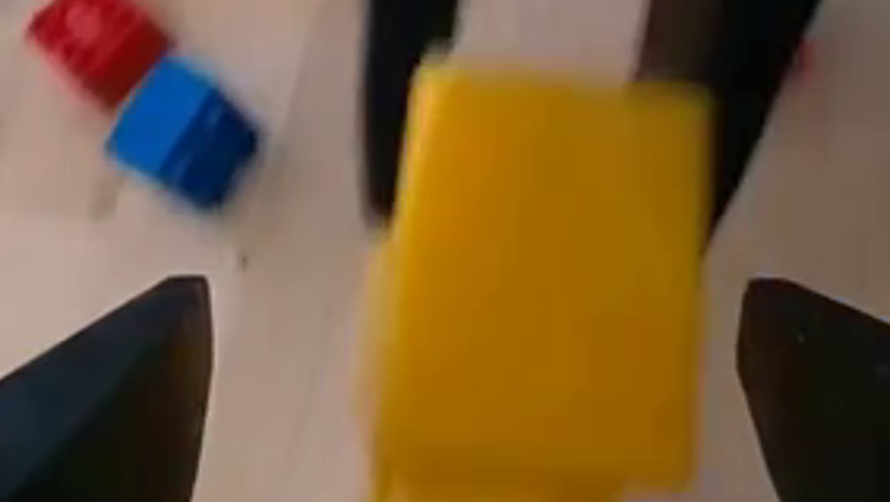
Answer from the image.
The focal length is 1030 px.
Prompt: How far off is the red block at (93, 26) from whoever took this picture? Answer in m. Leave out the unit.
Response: 0.303

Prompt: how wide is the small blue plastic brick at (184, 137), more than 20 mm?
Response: yes

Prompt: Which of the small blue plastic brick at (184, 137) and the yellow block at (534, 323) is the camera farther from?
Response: small blue plastic brick

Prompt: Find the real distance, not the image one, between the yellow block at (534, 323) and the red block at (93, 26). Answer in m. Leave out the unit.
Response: 0.239

